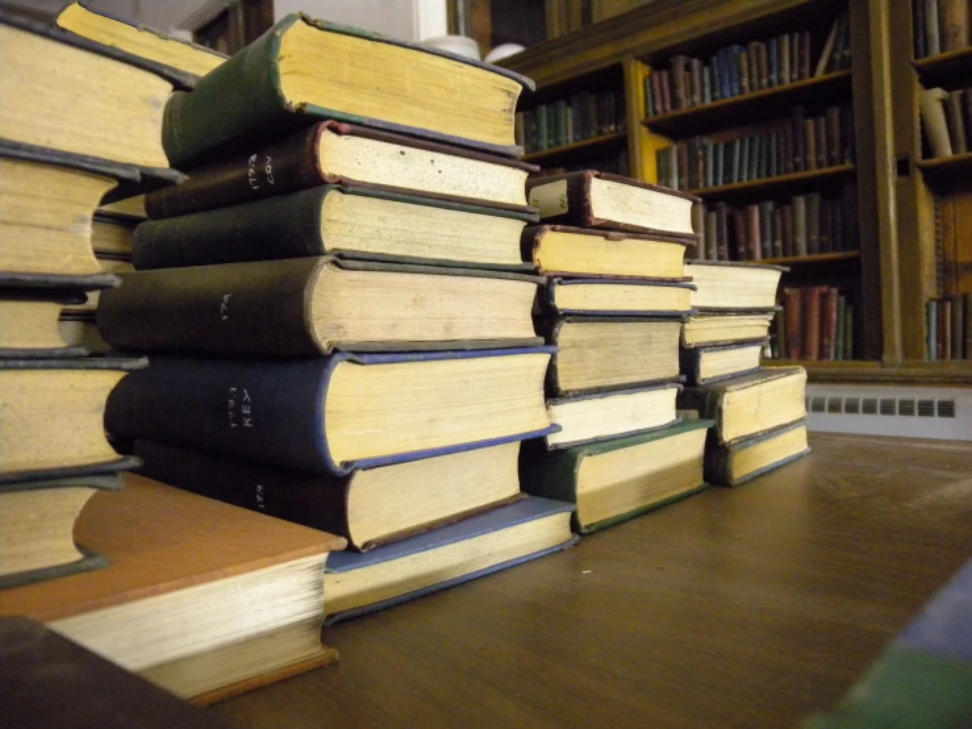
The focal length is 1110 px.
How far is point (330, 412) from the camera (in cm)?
52.3
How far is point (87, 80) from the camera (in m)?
0.46
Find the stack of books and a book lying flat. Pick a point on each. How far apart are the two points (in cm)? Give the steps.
Stack of books: at (345, 309), depth ~ 53.5 cm
Book lying flat: at (338, 407), depth ~ 52.6 cm
Gap across the image ~ 4.7 cm
Depth gap = 53.5 - 52.6 = 0.9 cm
Distance = sqrt(gap across the image**2 + depth gap**2) = sqrt(4.7**2 + 0.9**2) = 4.8 cm
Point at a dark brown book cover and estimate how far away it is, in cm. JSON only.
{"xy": [295, 171], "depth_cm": 54.6}
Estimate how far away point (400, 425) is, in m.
0.55
